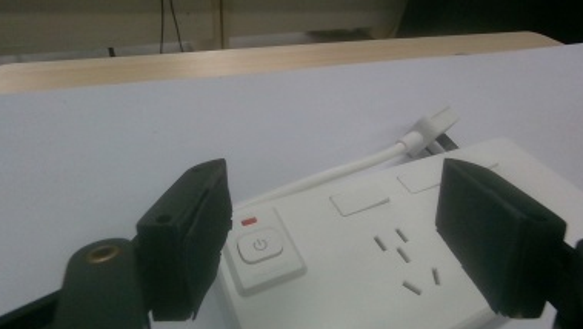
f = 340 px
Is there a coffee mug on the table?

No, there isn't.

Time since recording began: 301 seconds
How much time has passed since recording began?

301 seconds have passed since recording began.

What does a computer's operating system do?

It manages the computer's hardware and lets other programs run on it.

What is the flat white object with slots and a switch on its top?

It is a power strip.

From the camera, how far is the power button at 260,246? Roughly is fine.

The z-distance from the camera to the power button at 260,246 is 14 centimetres.

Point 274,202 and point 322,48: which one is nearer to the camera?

Looking at point 274,202 and point 322,48, the camera sits closer to point 274,202.

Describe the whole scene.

A white power strip lies on a pale surface, with its white cord and plug behind it. Two dark gripper fingers reach in from the left and right sides. A light wooden edge runs along the back of the surface.

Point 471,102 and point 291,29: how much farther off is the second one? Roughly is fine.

The difference in camera distance, point 291,29 minus point 471,102, is 117 centimetres.

